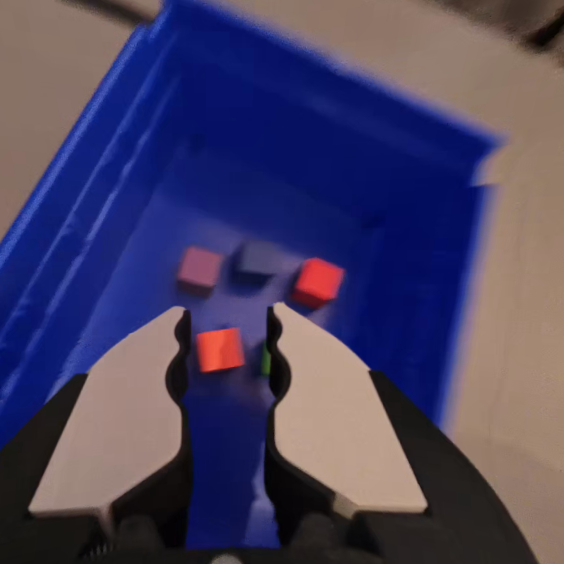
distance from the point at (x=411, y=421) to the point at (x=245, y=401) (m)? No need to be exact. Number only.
0.18
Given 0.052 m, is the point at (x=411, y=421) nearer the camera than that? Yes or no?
no
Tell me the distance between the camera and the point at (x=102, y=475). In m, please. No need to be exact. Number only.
0.06
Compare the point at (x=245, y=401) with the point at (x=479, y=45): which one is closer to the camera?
point at (x=245, y=401)
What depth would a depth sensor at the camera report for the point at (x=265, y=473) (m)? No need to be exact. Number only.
0.07
